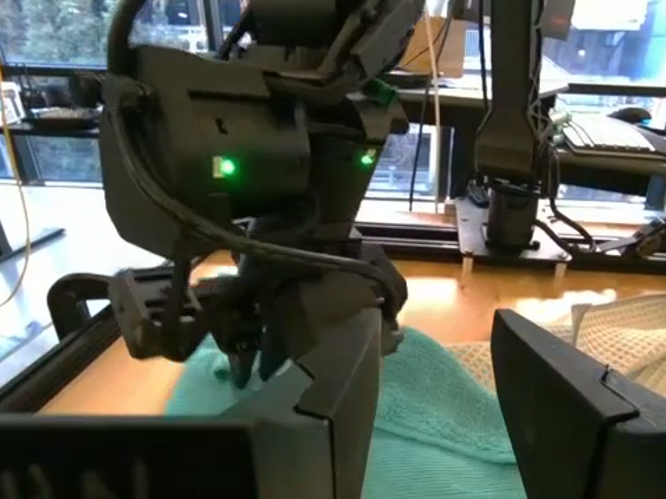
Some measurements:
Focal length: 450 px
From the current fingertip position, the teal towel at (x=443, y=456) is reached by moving 17 mm right, 160 mm down and 124 mm forward.
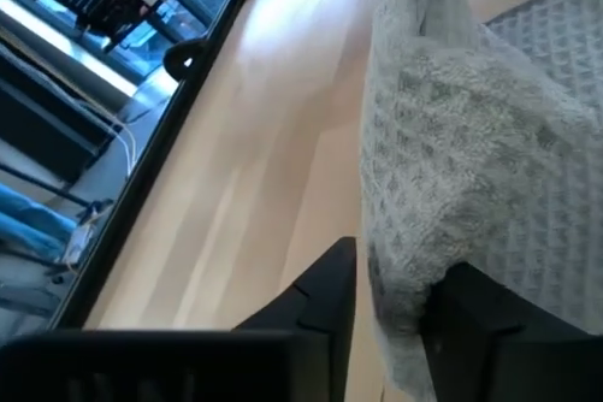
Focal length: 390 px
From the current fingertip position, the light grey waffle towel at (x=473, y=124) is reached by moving 16 mm right, 40 mm up and 11 mm back.
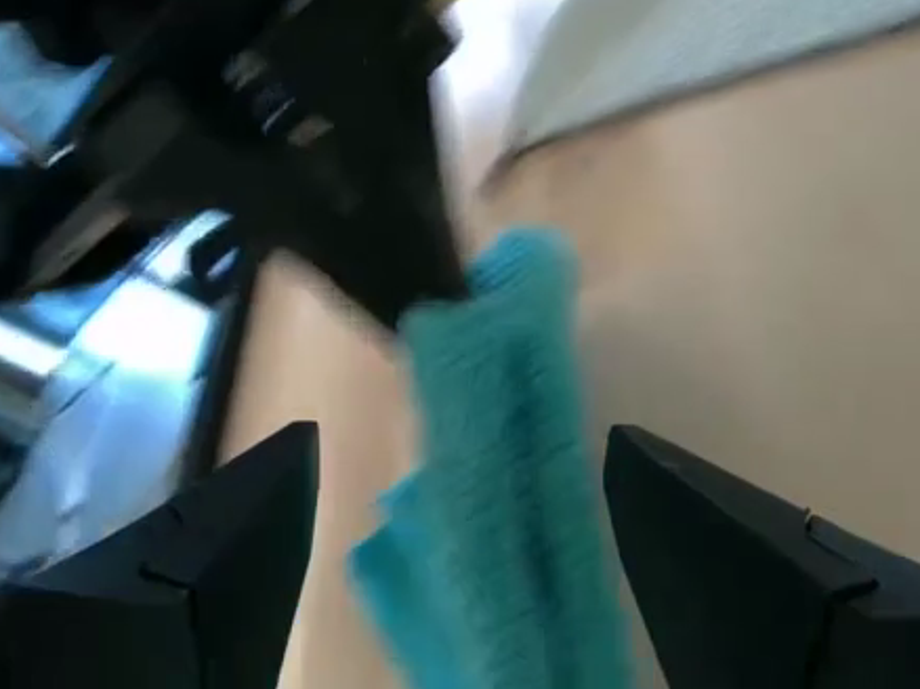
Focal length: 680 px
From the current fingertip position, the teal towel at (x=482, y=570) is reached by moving 5 mm right, 39 mm down and 20 mm forward.
